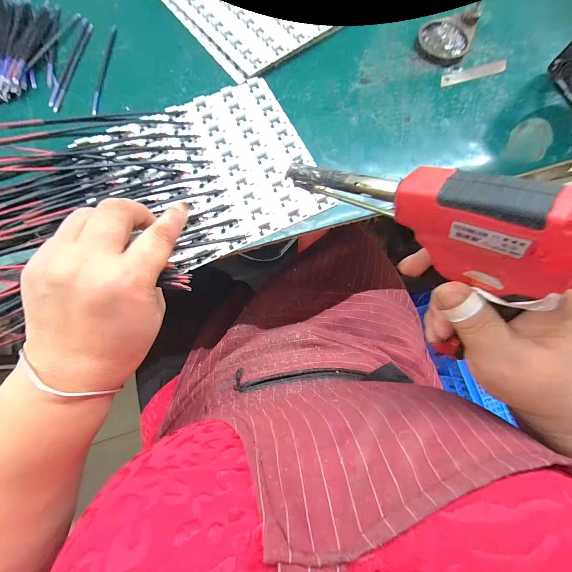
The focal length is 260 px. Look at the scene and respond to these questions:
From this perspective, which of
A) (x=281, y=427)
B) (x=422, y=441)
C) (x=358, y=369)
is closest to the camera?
(x=422, y=441)

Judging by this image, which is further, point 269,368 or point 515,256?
point 269,368

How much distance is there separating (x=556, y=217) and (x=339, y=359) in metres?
0.22

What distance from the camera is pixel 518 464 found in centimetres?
13.8

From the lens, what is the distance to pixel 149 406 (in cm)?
34.6

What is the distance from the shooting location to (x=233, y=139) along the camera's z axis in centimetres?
30.2

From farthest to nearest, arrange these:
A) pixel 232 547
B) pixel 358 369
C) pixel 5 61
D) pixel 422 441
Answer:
pixel 5 61, pixel 358 369, pixel 422 441, pixel 232 547

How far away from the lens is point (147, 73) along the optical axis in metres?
0.33

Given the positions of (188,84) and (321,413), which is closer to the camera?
(321,413)

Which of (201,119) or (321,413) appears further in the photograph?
(201,119)

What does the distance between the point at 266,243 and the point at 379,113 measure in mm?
221

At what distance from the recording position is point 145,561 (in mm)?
119

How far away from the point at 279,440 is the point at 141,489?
82mm

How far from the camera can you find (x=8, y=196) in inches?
10.81

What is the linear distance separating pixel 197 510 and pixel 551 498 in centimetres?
18.4

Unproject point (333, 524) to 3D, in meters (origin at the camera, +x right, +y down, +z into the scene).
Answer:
(0.022, 0.113, 0.122)

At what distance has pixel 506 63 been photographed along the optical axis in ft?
1.13

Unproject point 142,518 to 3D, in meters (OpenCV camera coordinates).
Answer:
(-0.075, 0.121, 0.134)

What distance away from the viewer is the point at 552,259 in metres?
0.11

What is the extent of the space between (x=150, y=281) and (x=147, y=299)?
12 millimetres

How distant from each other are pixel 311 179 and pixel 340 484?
195 millimetres

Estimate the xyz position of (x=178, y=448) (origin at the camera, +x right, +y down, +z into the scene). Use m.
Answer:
(-0.069, 0.105, 0.166)

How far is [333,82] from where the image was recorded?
0.33 meters
